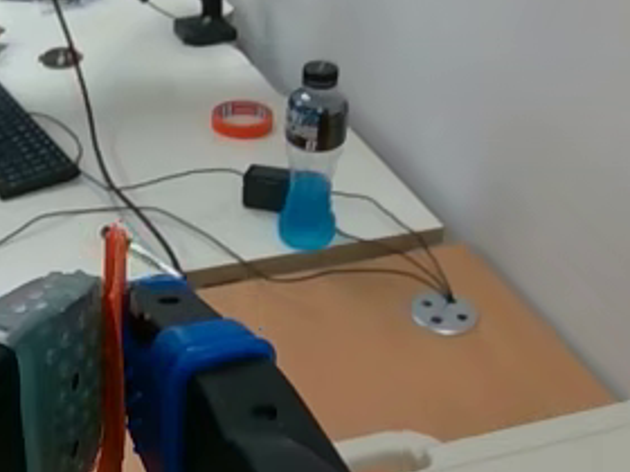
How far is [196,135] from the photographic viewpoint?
1266 mm

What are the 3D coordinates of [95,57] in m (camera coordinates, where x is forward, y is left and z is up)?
(1.475, 0.372, 0.303)

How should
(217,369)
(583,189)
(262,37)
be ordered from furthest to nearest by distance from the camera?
(262,37)
(583,189)
(217,369)

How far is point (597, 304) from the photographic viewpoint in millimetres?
920

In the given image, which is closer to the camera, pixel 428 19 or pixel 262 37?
pixel 428 19

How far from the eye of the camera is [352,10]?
1292 millimetres

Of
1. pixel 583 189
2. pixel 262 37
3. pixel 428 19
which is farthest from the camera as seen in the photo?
pixel 262 37

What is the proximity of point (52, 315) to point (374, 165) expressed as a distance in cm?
113.7

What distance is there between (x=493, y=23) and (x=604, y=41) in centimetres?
16.8

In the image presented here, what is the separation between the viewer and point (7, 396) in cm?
9.5

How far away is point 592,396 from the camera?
905 millimetres

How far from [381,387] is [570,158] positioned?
0.297 m

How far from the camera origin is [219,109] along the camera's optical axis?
4.339ft

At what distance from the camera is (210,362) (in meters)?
0.100

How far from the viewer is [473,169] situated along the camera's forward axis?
3.540 feet

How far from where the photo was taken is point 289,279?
102.3 centimetres

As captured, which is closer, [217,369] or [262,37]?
[217,369]

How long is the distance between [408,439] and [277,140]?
76.9cm

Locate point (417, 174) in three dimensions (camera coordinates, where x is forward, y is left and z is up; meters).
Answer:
(1.203, -0.132, 0.081)

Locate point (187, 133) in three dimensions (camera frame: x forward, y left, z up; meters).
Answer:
(1.271, 0.185, 0.147)

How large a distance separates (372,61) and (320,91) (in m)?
0.320

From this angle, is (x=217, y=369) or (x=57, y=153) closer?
(x=217, y=369)

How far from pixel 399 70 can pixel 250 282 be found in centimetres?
37.4
